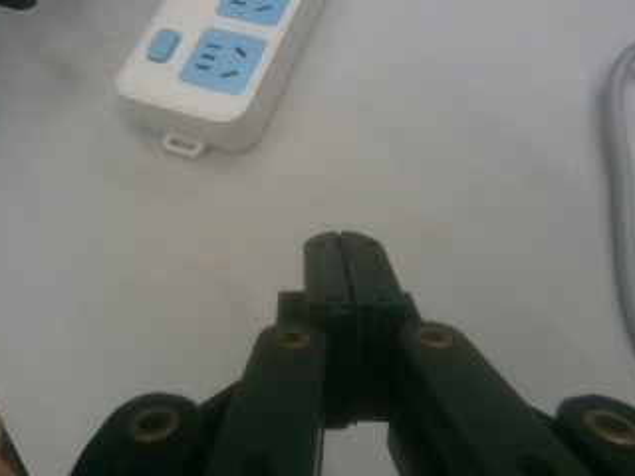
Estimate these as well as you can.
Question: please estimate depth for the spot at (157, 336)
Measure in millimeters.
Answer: about 189 mm

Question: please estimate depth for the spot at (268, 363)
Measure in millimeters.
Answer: about 65 mm

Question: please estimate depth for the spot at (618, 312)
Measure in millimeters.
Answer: about 182 mm

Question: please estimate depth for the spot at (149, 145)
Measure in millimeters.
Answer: about 223 mm

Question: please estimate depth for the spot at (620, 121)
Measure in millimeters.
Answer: about 204 mm

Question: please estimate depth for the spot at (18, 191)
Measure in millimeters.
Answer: about 218 mm

